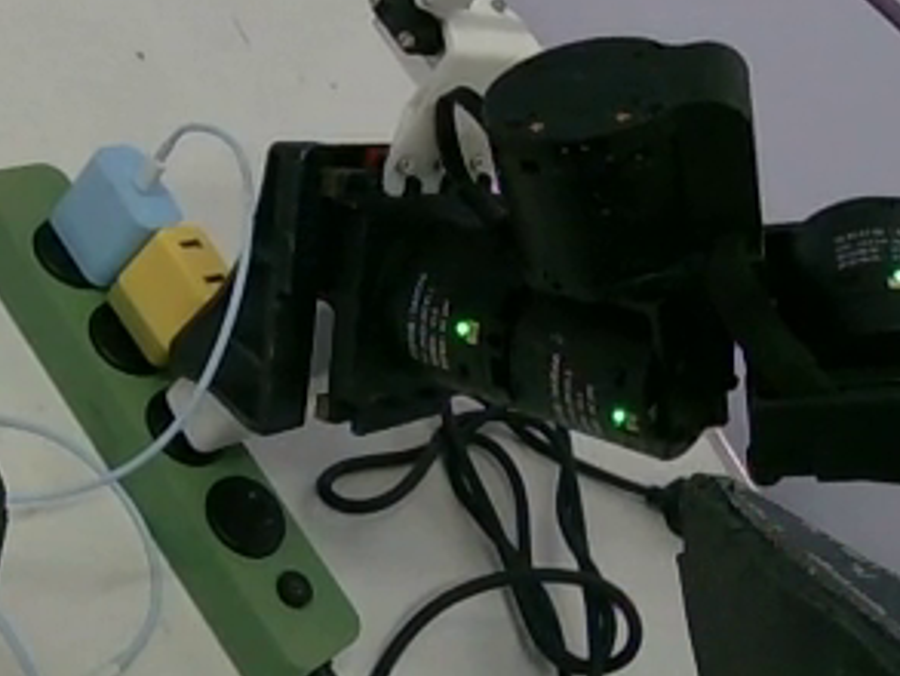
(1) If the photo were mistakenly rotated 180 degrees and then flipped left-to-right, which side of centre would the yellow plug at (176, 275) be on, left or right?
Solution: Left
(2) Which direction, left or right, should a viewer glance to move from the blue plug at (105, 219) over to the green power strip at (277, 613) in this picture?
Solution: Right
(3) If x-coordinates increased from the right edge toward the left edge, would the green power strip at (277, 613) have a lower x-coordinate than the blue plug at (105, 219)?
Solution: Yes
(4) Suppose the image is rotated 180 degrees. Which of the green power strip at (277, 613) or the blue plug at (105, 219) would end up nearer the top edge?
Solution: The green power strip
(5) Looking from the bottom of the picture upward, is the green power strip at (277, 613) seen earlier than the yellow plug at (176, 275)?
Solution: Yes
